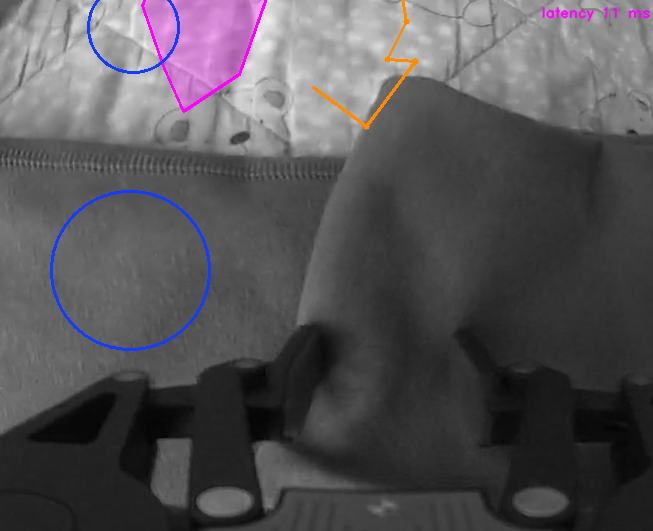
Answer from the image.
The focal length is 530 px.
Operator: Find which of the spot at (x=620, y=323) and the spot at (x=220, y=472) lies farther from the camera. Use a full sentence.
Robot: From the camera's viewpoint, the farther of the spot at (x=620, y=323) and the spot at (x=220, y=472) is the spot at (x=620, y=323).
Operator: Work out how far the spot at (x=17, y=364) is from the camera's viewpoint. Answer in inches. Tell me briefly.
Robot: The spot at (x=17, y=364) sits 6 inches from the camera.
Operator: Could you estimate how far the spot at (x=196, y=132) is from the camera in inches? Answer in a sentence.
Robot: The distance from the camera to the spot at (x=196, y=132) comes out to 7 inches.
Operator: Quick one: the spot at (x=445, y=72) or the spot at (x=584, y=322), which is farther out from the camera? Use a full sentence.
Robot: Checking the spot at (x=584, y=322) against the spot at (x=445, y=72), the farther from the camera turns out to be the spot at (x=445, y=72).
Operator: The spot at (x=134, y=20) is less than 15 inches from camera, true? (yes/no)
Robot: yes
